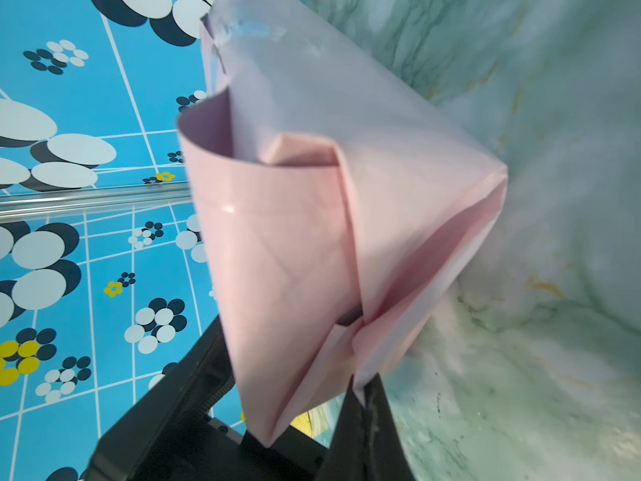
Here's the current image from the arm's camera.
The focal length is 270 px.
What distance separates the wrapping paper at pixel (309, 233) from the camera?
Roughly 6.5 centimetres from the viewpoint.
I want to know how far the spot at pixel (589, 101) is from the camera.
It's 5.9 centimetres away.
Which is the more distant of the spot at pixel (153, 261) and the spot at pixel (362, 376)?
That's the spot at pixel (153, 261).
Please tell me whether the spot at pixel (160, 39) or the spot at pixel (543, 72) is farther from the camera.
The spot at pixel (160, 39), it's more distant.
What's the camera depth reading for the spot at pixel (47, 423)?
Depth: 58.2 centimetres.
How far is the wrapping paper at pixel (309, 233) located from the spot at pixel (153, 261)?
Approximately 74.5 centimetres.
